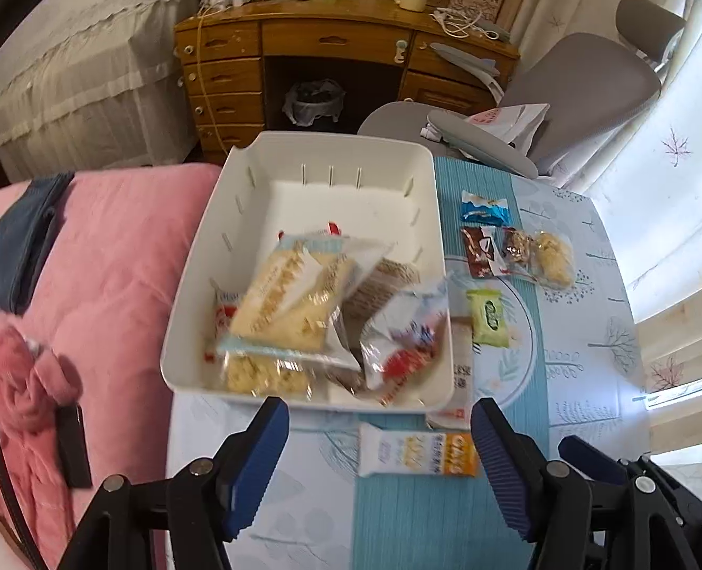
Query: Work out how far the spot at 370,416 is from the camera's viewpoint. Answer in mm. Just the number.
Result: 310
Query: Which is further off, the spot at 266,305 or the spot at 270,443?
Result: spot at 266,305
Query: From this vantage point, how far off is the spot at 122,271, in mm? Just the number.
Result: 507
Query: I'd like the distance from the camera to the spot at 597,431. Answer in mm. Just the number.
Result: 306
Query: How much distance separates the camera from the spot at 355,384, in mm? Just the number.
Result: 290
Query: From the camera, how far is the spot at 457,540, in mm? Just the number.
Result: 247
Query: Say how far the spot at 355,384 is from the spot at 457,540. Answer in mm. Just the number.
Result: 205
